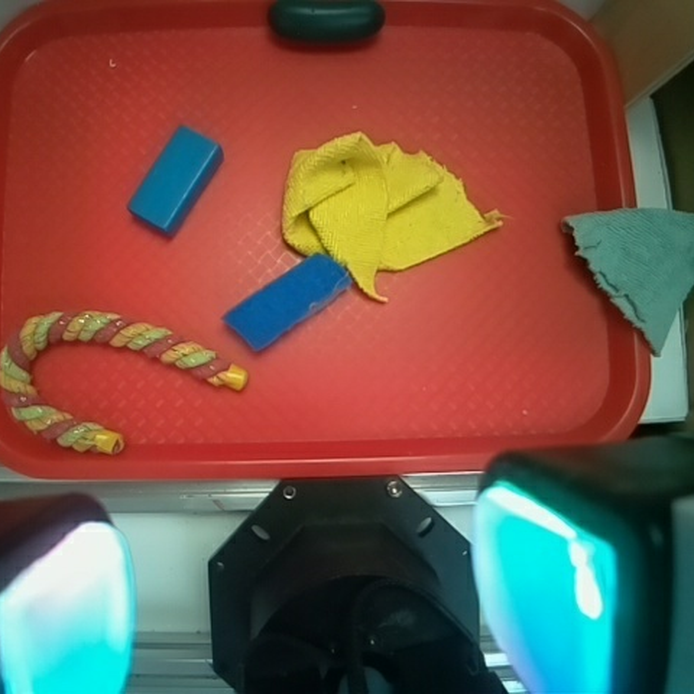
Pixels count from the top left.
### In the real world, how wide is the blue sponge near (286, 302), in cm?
About 2.9cm

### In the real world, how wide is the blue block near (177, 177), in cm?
About 3.2cm

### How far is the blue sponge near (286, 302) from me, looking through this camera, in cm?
About 26.9cm

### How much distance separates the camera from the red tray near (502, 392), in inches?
About 11.3in

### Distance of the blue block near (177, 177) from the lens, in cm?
About 27.7cm

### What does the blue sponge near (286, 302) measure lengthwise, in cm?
About 6.8cm

